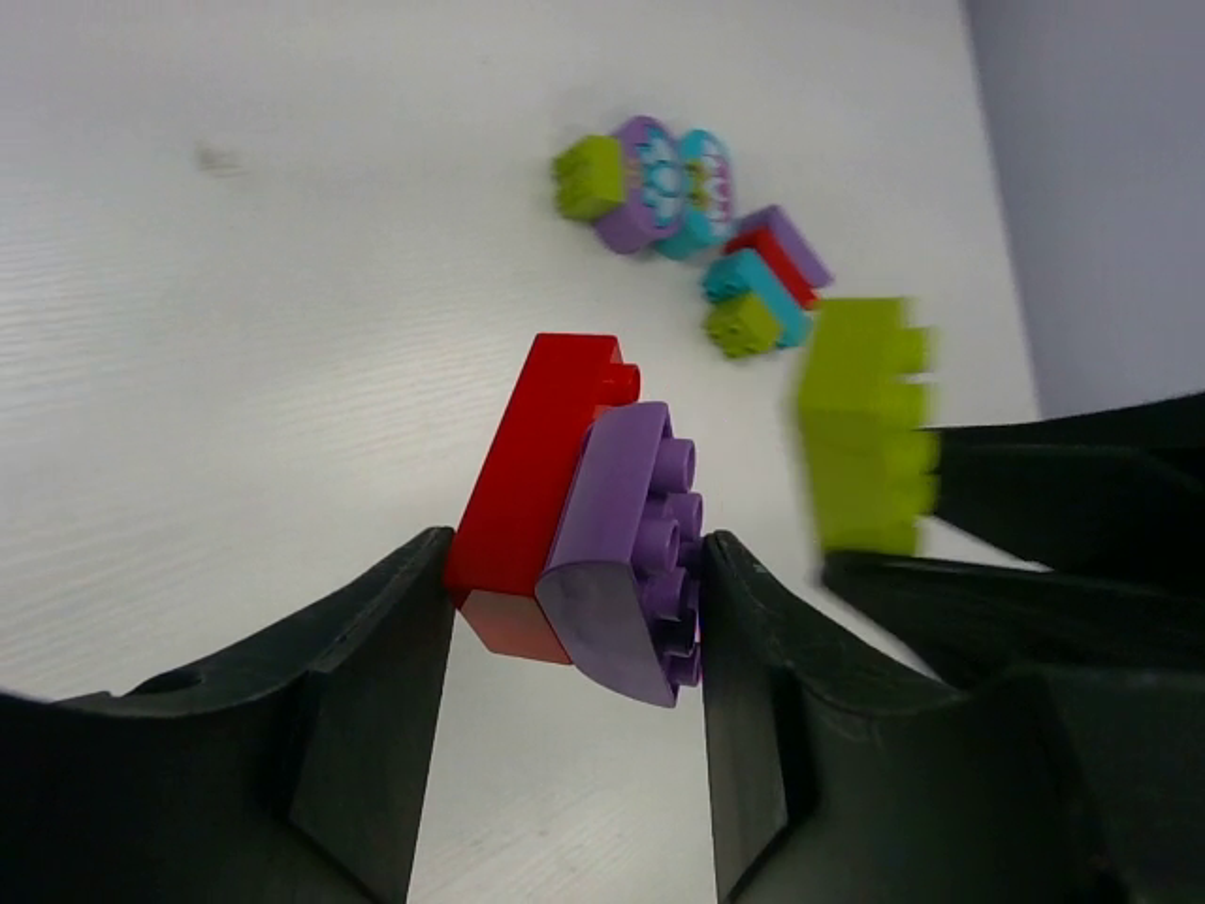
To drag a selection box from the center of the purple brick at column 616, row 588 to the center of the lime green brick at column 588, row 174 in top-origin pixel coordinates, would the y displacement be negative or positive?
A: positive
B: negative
B
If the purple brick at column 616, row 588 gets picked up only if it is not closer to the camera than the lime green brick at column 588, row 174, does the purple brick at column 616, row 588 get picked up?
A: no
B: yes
A
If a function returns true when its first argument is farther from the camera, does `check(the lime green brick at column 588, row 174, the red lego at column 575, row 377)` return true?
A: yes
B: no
A
